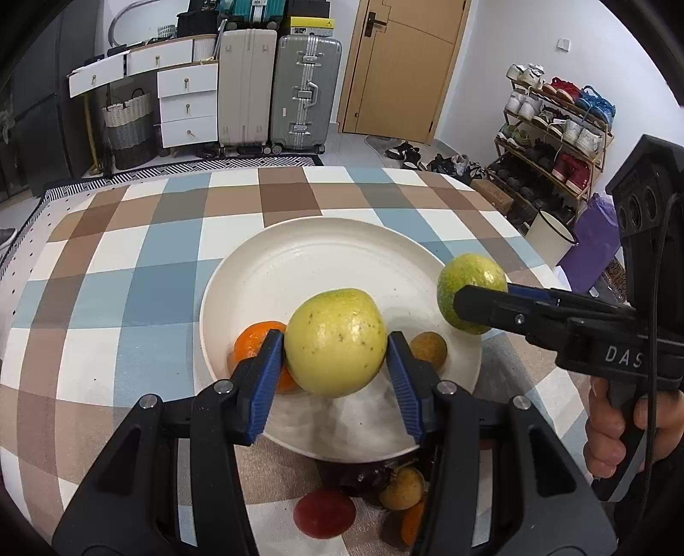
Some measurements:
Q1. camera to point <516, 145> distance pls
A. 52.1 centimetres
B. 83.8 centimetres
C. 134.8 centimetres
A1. C. 134.8 centimetres

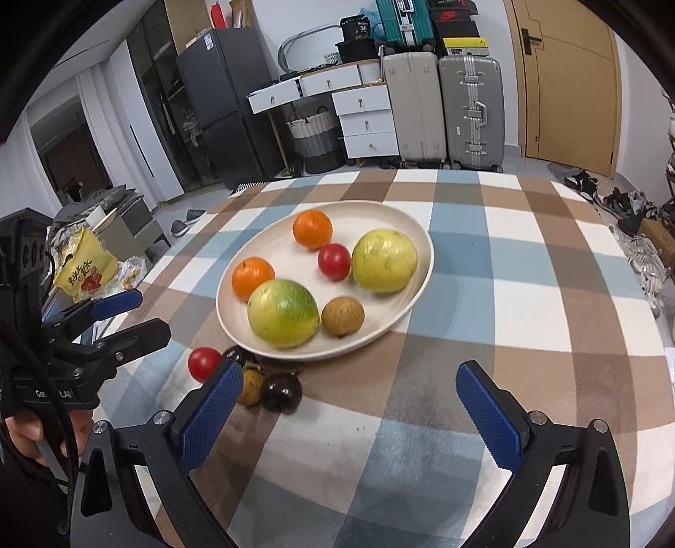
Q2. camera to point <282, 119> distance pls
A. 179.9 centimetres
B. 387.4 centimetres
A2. A. 179.9 centimetres

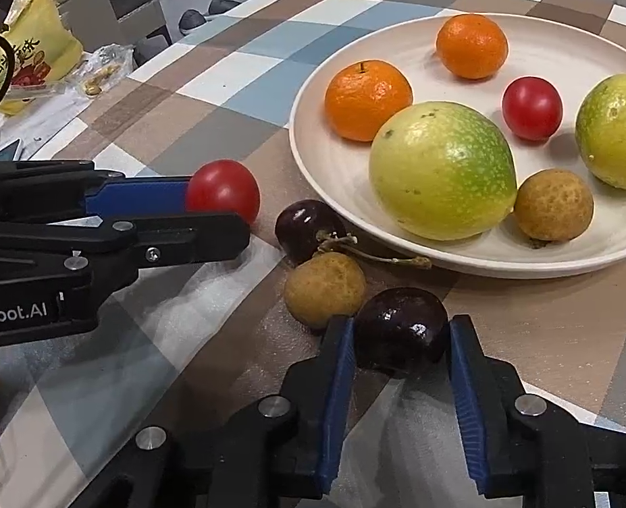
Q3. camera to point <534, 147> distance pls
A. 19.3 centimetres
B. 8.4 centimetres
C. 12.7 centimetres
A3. A. 19.3 centimetres

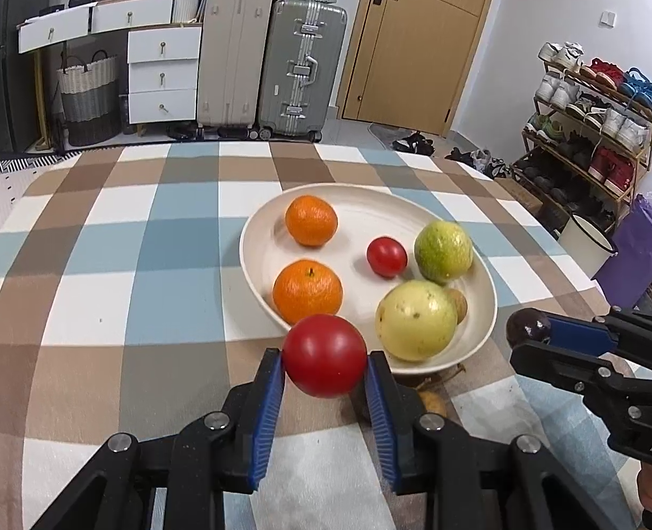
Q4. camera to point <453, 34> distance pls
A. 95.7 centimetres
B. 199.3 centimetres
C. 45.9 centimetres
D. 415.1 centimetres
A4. B. 199.3 centimetres

